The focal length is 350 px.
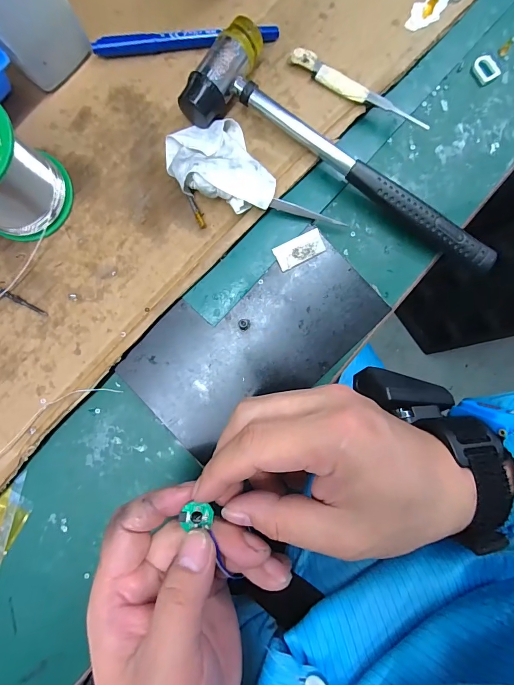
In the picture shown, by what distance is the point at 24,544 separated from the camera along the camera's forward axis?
0.271 meters

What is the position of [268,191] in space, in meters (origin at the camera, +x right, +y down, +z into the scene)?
(0.009, -0.110, 0.258)

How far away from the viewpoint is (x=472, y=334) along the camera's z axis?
2.730 feet

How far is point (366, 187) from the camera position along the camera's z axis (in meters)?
0.265

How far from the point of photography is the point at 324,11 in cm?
27.9

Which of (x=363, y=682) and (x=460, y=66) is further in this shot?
(x=460, y=66)

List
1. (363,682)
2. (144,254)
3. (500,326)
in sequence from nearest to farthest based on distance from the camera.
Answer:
(363,682) < (144,254) < (500,326)

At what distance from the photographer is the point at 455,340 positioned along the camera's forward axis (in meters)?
0.883

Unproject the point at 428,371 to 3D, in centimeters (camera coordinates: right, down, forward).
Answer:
(49.2, 8.3, 101.4)

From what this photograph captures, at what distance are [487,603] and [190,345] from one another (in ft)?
0.786

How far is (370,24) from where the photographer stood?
0.279m

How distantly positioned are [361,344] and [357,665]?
20.5cm

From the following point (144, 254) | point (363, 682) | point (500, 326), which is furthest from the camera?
point (500, 326)

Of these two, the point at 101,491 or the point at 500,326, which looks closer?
the point at 101,491

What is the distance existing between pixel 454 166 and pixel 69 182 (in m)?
0.304

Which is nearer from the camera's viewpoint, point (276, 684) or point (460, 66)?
point (276, 684)

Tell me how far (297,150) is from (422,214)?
0.107m

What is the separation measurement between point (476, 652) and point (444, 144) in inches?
13.32

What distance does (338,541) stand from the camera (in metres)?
0.165

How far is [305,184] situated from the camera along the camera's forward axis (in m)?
0.280

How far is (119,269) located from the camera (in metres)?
0.266

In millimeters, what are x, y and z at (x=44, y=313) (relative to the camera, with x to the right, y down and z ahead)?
(-161, -22, 266)

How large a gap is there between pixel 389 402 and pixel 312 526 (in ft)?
0.307
